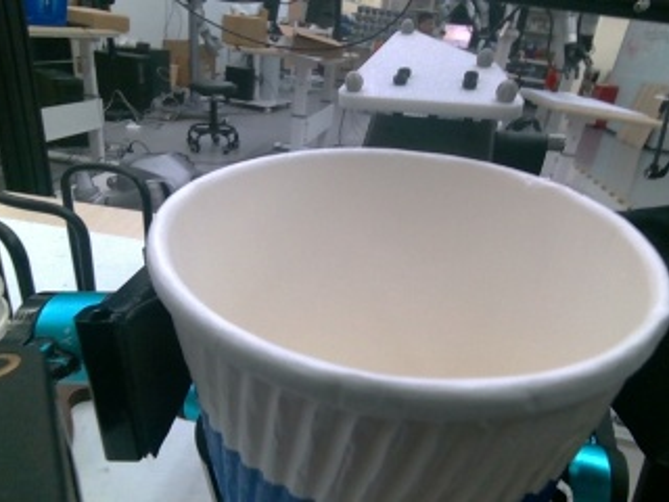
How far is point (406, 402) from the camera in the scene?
0.048 meters

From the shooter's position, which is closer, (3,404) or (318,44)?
(3,404)

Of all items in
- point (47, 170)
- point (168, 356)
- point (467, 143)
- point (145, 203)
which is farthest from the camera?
point (47, 170)

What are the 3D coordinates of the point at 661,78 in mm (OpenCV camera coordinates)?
(2698, -1423, 3654)

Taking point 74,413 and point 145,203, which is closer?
point 74,413

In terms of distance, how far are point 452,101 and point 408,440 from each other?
3.97 inches

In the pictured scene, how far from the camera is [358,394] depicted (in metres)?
0.049

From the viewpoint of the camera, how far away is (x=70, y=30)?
78.03 inches

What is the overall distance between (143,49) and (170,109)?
52.9 cm

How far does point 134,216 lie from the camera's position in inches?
23.00

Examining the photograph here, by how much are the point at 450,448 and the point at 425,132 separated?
4.12 inches

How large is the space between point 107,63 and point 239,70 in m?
1.048

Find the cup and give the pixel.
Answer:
(402, 314)

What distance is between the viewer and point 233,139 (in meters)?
3.329

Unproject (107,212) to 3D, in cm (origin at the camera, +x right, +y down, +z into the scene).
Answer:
(-29.2, -5.0, 58.9)

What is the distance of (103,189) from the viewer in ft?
6.901

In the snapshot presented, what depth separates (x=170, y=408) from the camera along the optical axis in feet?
0.259

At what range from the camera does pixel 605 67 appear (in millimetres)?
4071
